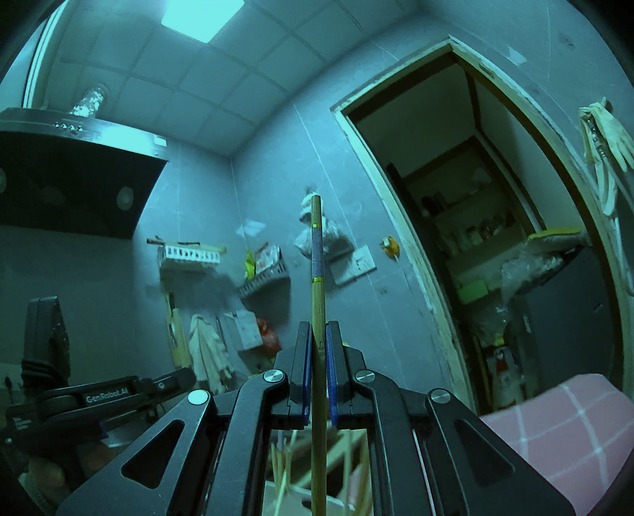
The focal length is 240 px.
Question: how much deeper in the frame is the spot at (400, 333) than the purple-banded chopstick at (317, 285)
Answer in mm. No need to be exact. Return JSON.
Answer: {"estimate_mm": 625}

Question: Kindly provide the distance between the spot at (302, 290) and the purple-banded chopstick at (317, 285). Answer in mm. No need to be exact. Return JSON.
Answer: {"estimate_mm": 891}

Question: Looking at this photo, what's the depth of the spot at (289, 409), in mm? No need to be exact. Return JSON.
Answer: {"estimate_mm": 69}

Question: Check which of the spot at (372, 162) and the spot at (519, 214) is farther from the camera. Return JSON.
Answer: {"estimate": "spot at (519, 214)"}

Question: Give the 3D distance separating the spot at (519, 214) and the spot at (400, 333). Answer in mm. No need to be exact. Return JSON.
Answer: {"estimate_mm": 1579}

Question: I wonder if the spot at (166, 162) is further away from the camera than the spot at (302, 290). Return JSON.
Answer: {"estimate": false}

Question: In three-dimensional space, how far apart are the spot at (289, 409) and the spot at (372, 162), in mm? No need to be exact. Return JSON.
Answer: {"estimate_mm": 947}

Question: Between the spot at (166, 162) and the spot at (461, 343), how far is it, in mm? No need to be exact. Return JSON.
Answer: {"estimate_mm": 1090}

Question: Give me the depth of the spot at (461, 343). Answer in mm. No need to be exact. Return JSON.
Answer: {"estimate_mm": 705}

